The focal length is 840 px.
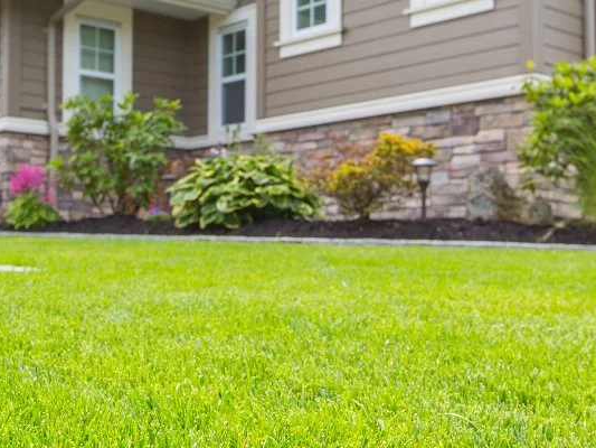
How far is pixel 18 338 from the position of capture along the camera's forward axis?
2.00 meters

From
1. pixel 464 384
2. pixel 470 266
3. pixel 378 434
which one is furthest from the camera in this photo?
pixel 470 266

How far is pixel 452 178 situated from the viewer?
7860 mm

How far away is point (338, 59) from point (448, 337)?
22.5ft

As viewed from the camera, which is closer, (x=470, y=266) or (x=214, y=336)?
(x=214, y=336)

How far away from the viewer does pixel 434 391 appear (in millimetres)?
1610

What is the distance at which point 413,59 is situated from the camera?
819cm

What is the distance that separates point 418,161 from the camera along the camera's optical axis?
275 inches

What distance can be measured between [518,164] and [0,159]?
18.4ft

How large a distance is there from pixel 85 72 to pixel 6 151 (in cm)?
140

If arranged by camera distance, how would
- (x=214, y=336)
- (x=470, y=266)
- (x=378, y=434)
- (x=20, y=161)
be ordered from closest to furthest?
(x=378, y=434), (x=214, y=336), (x=470, y=266), (x=20, y=161)

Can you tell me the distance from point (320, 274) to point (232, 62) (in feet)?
22.2

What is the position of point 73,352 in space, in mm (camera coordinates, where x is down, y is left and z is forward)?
(290, 509, 1857)

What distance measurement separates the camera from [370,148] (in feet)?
26.9

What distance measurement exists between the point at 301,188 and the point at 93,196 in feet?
8.29

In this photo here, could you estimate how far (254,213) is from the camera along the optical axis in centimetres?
766

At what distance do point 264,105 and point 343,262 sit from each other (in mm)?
5147

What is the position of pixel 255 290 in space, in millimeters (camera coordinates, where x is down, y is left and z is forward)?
(252, 161, 3156)

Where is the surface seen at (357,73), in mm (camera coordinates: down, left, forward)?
(-1536, -599, 8619)

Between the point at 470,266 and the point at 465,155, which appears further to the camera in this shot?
the point at 465,155

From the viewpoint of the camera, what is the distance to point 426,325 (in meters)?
2.39

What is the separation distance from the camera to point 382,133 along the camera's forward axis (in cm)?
721

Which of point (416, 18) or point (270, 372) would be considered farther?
point (416, 18)
